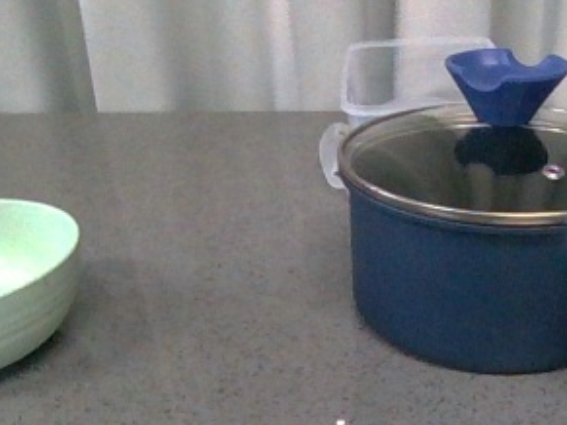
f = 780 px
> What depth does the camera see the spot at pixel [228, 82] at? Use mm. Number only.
820
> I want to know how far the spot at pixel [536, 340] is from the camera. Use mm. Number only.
354
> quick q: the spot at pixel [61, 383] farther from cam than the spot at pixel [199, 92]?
no
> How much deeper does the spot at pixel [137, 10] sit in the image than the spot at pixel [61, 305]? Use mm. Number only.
381
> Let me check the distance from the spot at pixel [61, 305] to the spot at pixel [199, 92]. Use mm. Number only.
458
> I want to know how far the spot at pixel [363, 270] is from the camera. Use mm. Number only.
404
